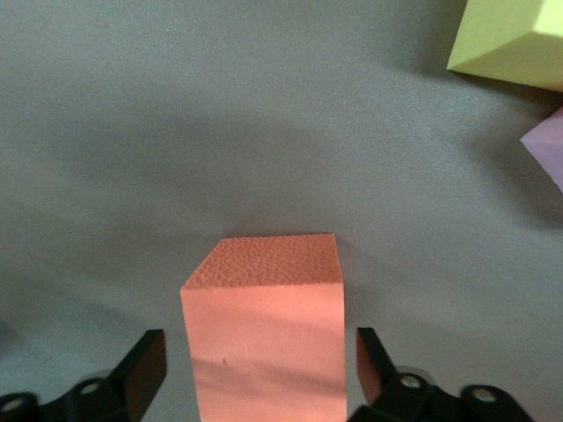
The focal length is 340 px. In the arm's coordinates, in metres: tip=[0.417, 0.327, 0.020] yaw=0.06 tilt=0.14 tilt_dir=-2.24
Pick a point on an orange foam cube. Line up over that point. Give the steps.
Orange foam cube: at (264, 334)
Going straight down, the gripper lands at: (261, 336)
Offset right in the picture ~ 0.008 m
Offset up in the picture ~ 0.026 m
Picture right, in the arm's axes = (cos(yaw), sin(yaw)) = (cos(0.06), sin(0.06)) = (0.998, 0.060)
Picture up, in the arm's axes = (-sin(yaw), cos(yaw)) = (-0.060, 0.998)
Move = offset right * picture right + offset up * picture up = 0.008 * (0.998, 0.060) + 0.026 * (-0.060, 0.998) = (0.006, 0.026) m
New position = tip + move = (0.417, 0.327) + (0.006, 0.026) = (0.423, 0.353) m
Length of the move = sqrt(0.006**2 + 0.026**2) = 0.027 m
Lined up before moving (within 0.02 m)? 0.027 >= 0.02, so no
